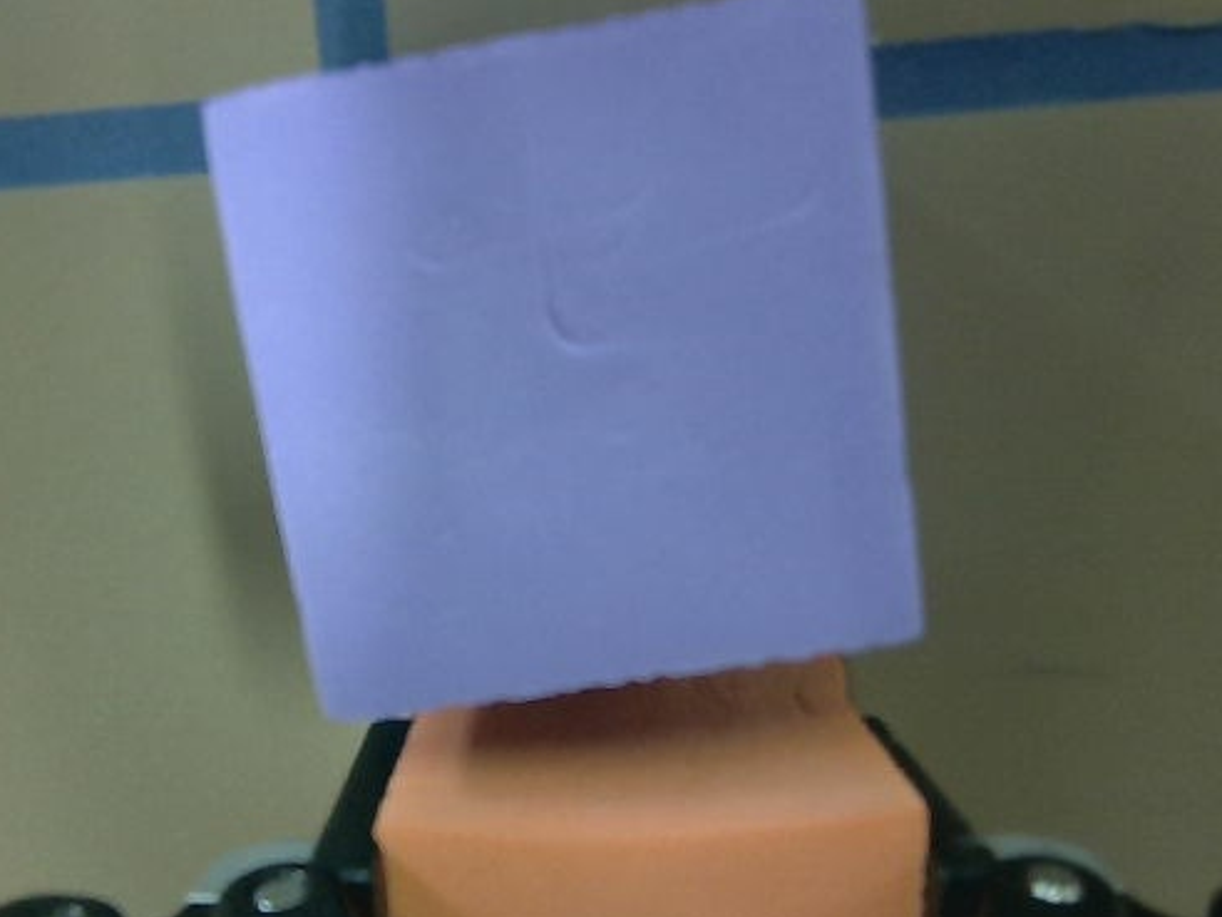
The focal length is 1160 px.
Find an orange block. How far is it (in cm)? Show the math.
Location: (656, 885)
Edge pixels: (382, 888), (921, 873)
Size in pixels = √((921 − 382)² + (888 − 873)²) = 539 px
True size ≈ 5.3 cm
Distance = focal length × true size ÷ size in pixels = 1160 × 5.3 ÷ 539 = 11.4 cm
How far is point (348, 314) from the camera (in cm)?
10.5
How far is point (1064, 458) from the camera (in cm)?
16.6
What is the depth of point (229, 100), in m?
0.103
